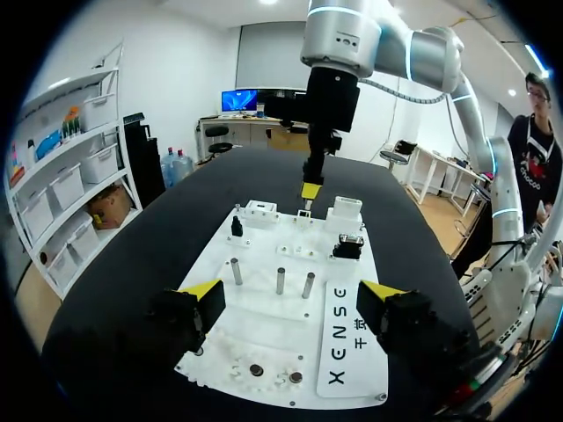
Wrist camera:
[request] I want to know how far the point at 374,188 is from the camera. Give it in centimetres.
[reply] 51.3 cm.
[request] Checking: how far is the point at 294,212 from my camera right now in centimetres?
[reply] 36.7 cm.
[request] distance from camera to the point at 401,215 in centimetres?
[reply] 39.1 cm.
